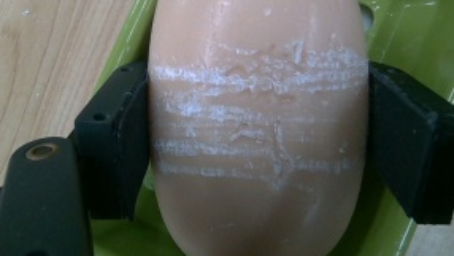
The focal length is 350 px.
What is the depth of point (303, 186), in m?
0.08
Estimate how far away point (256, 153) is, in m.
0.08
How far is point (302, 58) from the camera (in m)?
0.08
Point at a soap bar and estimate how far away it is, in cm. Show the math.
Position in the image: (259, 59)
Opposite edges: (150, 99), (365, 99)
Apparent span = 365 - 150 = 215 px
True span ≈ 5.2 cm
Depth = focal length * true span / apparent span = 350 * 5.2 / 215 = 8.5 cm
